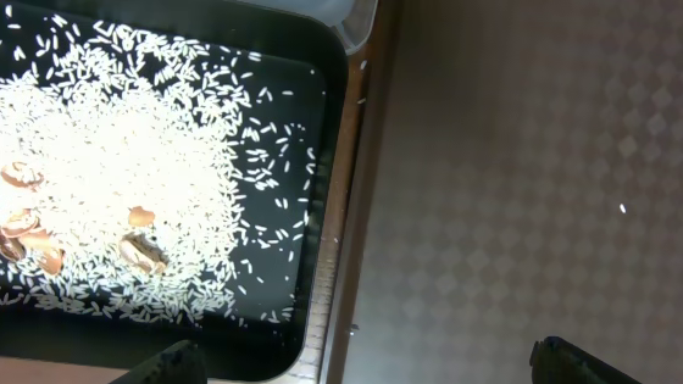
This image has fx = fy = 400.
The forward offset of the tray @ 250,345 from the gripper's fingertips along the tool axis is 10.8 centimetres.
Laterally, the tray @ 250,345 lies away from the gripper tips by 6.9 centimetres left.
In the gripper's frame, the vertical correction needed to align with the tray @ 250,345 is 9.9 centimetres down.
